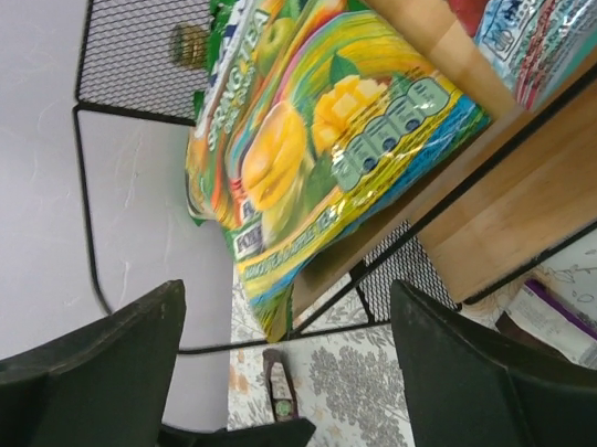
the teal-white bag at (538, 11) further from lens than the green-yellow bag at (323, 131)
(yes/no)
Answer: no
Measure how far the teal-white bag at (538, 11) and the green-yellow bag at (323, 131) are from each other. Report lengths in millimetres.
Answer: approximately 72 millimetres
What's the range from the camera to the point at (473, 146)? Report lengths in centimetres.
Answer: approximately 13.4 centimetres
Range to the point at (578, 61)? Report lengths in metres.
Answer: approximately 0.101 metres
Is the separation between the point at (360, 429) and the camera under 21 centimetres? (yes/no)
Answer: no
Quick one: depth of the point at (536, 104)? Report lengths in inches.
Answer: approximately 4.2 inches
